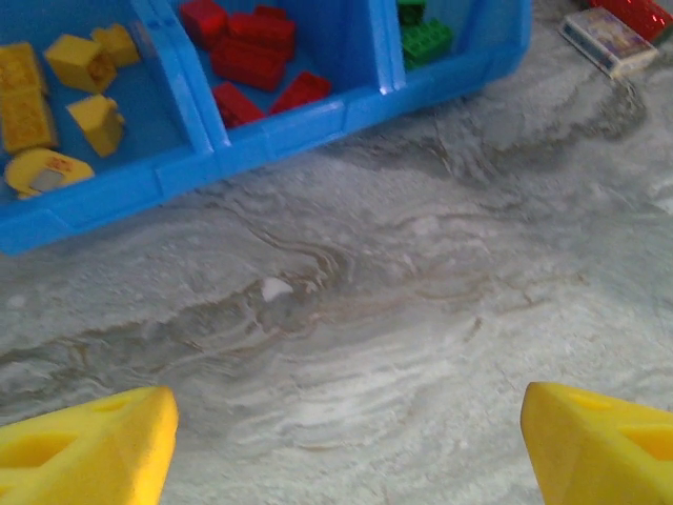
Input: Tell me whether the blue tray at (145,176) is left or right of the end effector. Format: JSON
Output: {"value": "left"}
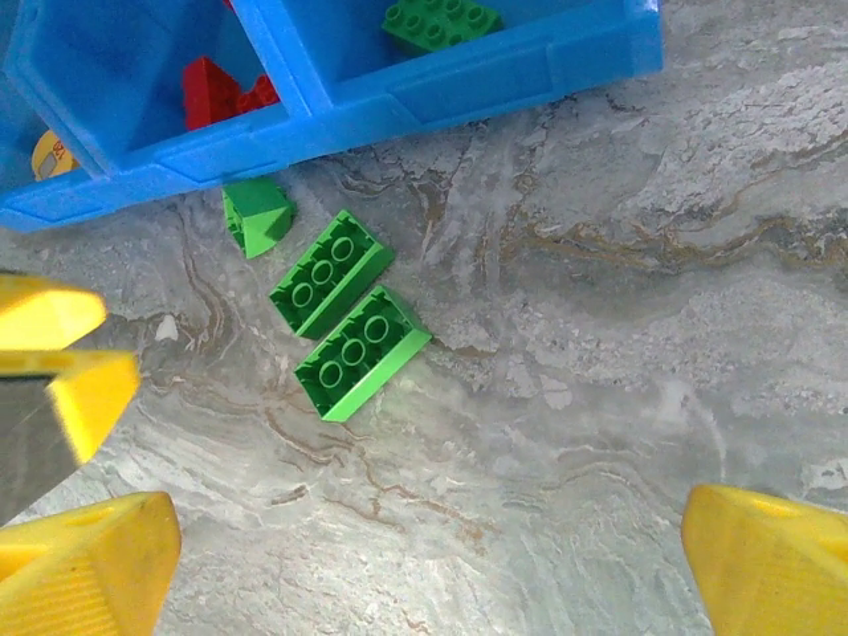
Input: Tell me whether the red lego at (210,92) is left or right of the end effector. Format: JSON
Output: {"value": "left"}
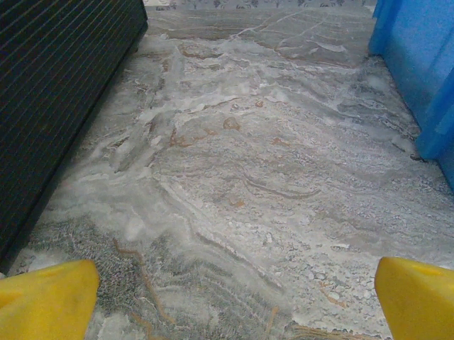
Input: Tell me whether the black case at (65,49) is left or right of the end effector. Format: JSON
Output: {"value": "left"}
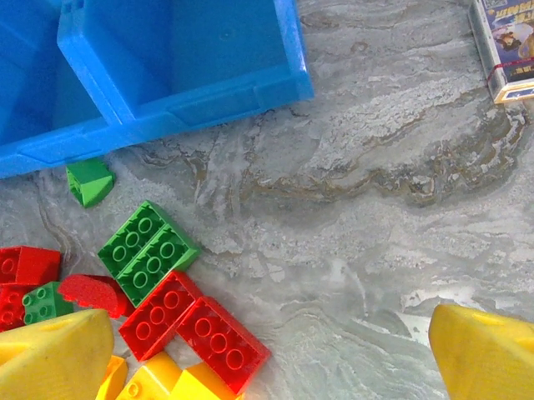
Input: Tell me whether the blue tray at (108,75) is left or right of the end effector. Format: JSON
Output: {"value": "left"}
